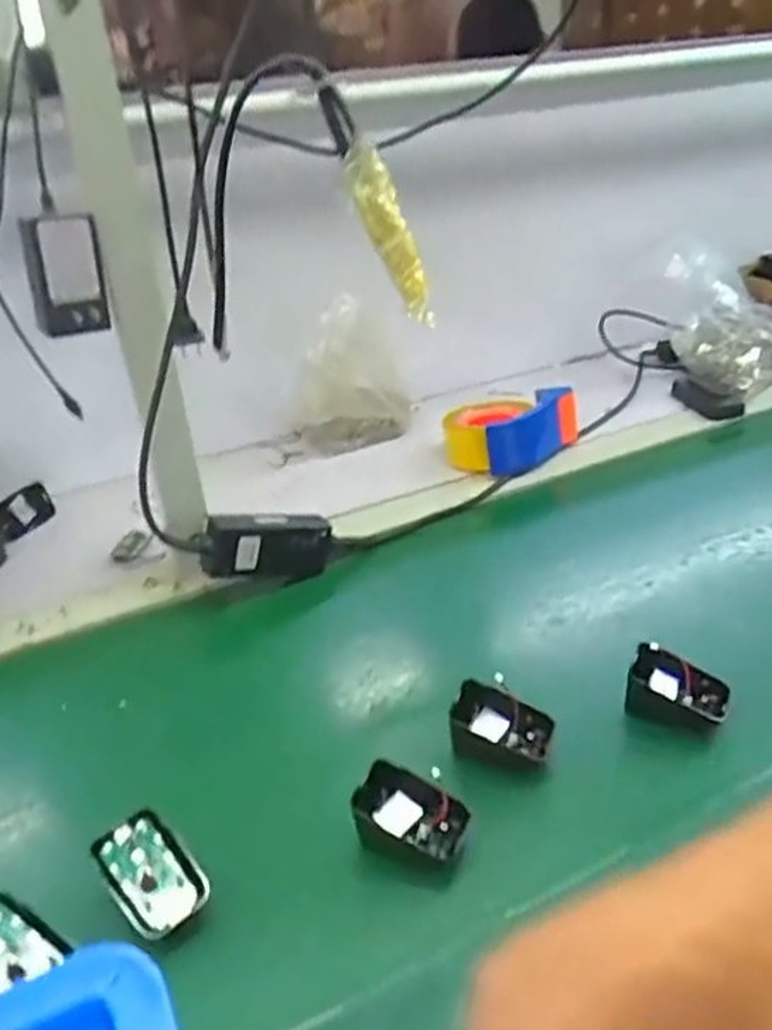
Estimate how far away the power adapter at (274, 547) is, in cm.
72.1
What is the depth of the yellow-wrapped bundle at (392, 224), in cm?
30.8
